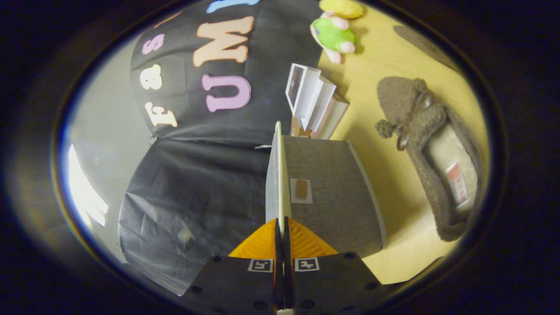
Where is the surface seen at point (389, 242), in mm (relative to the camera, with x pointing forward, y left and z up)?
(152, -176, -152)

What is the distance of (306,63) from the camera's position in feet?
1.89

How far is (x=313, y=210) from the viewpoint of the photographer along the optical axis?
16.5 cm

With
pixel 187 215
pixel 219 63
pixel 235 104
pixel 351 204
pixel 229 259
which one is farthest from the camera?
pixel 235 104

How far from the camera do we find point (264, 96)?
30.54 inches

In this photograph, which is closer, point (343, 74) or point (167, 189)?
point (343, 74)

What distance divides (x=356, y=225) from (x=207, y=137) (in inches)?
46.52

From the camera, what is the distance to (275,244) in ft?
0.29

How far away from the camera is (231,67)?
580mm

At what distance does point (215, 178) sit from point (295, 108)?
0.72 metres

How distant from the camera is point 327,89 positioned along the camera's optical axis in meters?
0.29

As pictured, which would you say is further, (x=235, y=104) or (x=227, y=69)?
(x=235, y=104)

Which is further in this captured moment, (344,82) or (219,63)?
(219,63)

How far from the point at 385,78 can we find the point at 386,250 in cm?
36.0

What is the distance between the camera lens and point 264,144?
3.619 ft

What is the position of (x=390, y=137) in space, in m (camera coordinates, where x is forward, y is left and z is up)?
(0.192, -0.183, 0.050)

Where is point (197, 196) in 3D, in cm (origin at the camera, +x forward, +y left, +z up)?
(74.2, 52.8, -23.5)

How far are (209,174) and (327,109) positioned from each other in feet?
2.71

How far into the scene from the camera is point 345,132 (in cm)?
33.0

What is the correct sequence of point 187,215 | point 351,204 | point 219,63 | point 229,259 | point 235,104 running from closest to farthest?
point 229,259, point 351,204, point 219,63, point 187,215, point 235,104

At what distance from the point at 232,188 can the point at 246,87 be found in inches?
27.44

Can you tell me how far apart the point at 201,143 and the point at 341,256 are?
1188mm

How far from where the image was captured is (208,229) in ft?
2.05
